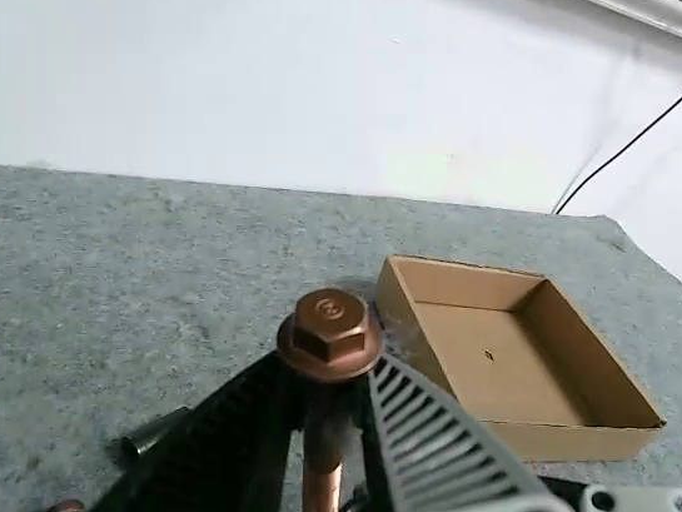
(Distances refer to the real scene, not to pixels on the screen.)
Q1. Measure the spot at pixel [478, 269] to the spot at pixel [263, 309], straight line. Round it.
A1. Around 17 cm.

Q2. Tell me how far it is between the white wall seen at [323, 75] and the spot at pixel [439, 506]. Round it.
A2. Around 46 cm.

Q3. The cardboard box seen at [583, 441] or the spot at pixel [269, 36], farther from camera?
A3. The spot at pixel [269, 36].

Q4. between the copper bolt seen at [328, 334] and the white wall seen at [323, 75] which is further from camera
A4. The white wall.

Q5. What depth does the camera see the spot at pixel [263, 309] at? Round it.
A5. Around 38 cm.

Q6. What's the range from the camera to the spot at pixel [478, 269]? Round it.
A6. Around 44 cm.

